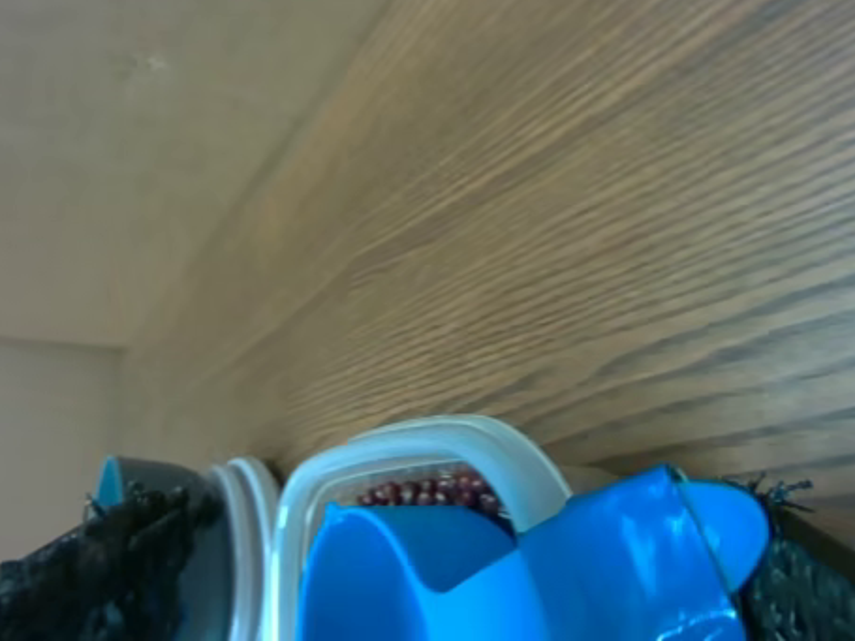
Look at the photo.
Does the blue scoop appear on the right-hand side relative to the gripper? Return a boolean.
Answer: true
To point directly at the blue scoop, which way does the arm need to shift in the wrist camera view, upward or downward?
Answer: down
